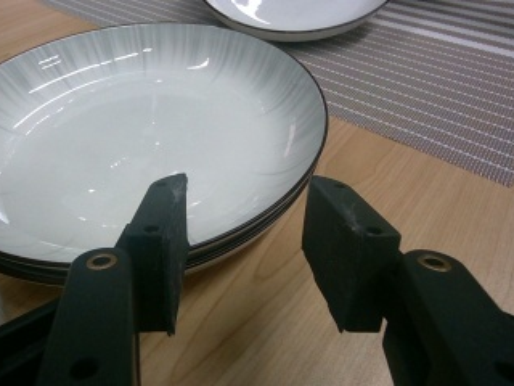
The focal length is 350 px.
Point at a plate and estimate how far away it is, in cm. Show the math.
Pixel: (301, 20)
Opposite edges: (220, 20), (365, 20)
Size in the image = 365 − 220 = 145 px
Actual size ≈ 11.4 cm
Distance from the camera = focal length × actual size ÷ size in the image = 350 × 11.4 ÷ 145 = 27.5 cm
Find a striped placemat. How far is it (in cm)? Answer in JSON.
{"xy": [434, 76], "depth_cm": 24.6}
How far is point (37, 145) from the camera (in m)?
0.185
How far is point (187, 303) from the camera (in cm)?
13.8
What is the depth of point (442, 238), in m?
0.154
